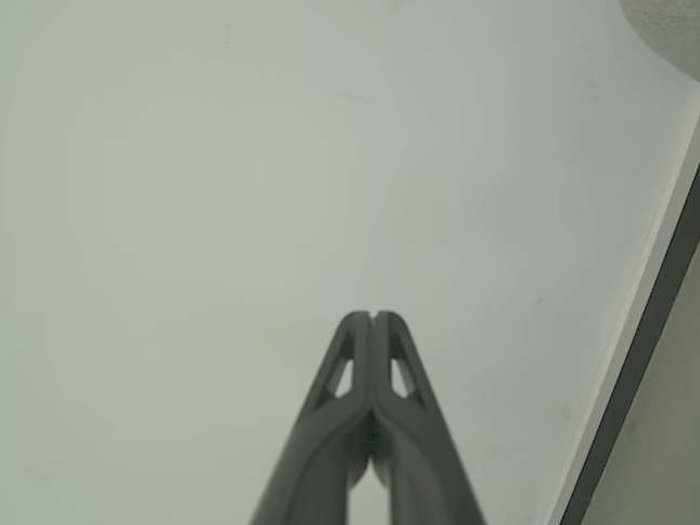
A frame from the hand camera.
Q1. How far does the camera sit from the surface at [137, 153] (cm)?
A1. approx. 62.3 cm

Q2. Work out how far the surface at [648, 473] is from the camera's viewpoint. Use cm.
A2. approx. 73.9 cm

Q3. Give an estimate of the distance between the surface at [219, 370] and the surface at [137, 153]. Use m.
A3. approx. 0.309 m

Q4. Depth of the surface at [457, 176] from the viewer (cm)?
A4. approx. 63.7 cm

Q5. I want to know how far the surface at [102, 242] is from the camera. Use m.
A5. approx. 0.669 m

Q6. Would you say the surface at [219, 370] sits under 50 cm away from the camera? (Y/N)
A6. N

